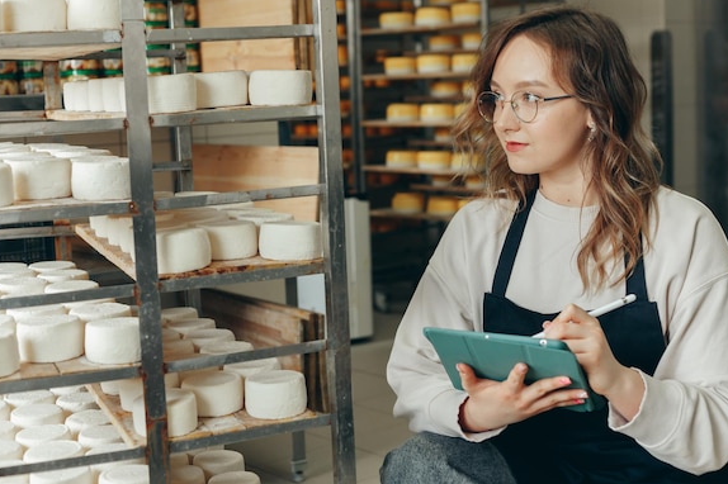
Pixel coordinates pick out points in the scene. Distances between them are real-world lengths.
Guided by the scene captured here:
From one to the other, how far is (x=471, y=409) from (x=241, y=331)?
1467mm

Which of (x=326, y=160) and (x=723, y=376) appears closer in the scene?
(x=723, y=376)

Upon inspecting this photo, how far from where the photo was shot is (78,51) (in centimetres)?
321

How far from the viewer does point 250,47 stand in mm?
4166

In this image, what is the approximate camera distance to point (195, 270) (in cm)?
241

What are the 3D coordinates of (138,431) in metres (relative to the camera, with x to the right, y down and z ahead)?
(-0.56, 0.47, 2.47)

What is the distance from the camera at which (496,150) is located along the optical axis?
88.5 inches

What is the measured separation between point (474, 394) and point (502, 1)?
5197 mm

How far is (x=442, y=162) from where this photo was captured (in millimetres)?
6643

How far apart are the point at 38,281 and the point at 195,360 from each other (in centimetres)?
99

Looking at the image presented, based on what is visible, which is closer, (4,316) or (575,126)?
(575,126)

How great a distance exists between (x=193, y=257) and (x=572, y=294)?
0.92 m

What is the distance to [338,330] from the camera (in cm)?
251

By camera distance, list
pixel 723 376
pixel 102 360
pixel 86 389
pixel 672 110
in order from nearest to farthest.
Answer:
pixel 723 376 → pixel 102 360 → pixel 86 389 → pixel 672 110

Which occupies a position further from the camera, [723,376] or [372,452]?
[372,452]

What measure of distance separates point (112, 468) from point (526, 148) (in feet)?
4.78

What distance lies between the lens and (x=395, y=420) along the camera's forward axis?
13.7 feet

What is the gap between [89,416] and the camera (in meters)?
3.08

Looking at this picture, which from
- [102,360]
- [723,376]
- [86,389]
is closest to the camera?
[723,376]

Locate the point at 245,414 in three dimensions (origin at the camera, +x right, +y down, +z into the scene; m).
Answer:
(-0.31, 0.45, 2.59)

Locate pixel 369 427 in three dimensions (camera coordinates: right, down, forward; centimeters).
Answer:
(2, 77, 411)

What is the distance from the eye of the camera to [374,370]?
503 centimetres

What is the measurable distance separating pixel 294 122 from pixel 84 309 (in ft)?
15.4
